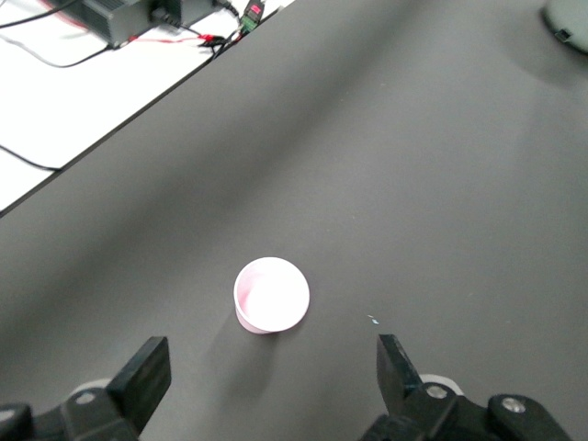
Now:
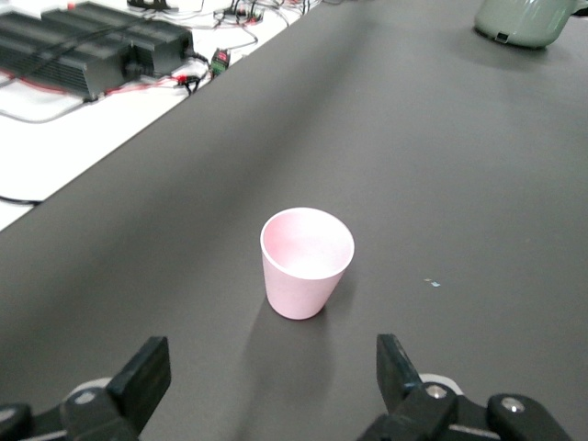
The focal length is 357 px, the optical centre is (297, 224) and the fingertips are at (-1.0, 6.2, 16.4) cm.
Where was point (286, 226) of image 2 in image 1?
[255, 278]
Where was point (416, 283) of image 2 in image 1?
[361, 318]
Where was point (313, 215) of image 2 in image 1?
[279, 266]
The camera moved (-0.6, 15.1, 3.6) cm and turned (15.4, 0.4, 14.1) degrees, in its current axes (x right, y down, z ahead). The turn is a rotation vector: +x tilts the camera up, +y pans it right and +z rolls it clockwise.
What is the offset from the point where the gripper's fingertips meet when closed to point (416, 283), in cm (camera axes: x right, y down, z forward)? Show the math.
Match in image 1: (361, 318)
Lens distortion: small
With the camera's turn undone = (361, 318) rotated by (-15.4, -0.4, -14.1) degrees = (401, 409)
Disparity in y = 409 - 283 = 126 px
Pixels from centre = 409 - 224 = 185 px
Depth = (focal length * move down - pixels from centre * move ahead) / disparity = (357 * 15.1 - 185 * 3.6) / 126 = (5390.7 - 666) / 126 = 4724.7 / 126 = 37.5 cm
Right of the camera = (x - centre x) * depth / focal length = (416 - 297) * 37.5 / 357 = 12.5 cm
Down from the camera = (y - centre y) * depth / focal length = (283 - 224) * 37.5 / 357 = 6.2 cm
From the fingertips = (right, down, depth) - fingertips = (12.5, 6.2, 37.5) - (-1.0, 6.2, 16.4) = (13.5, 0.0, 21.1) cm
Between the fingers? no
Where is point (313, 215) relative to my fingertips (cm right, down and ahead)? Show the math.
Match in image 1: (279, 266)
Lens distortion: small
With the camera's turn undone = (279, 266) rotated by (-15.4, -0.4, -14.1) degrees = (299, 372)
Disparity in y = 372 - 215 = 157 px
Pixels from centre = 372 - 224 = 148 px
Depth = (focal length * move down - pixels from centre * move ahead) / disparity = (357 * 15.1 - 148 * 3.6) / 157 = (5390.7 - 532.8) / 157 = 4857.9 / 157 = 30.9 cm
Right of the camera = (x - centre x) * depth / focal length = (313 - 297) * 30.9 / 357 = 1.4 cm
Down from the camera = (y - centre y) * depth / focal length = (215 - 224) * 30.9 / 357 = -0.8 cm
From the fingertips = (right, down, depth) - fingertips = (1.4, -0.8, 30.9) - (-1.0, 6.2, 16.4) = (2.4, -7.0, 14.5) cm
Between the fingers? no
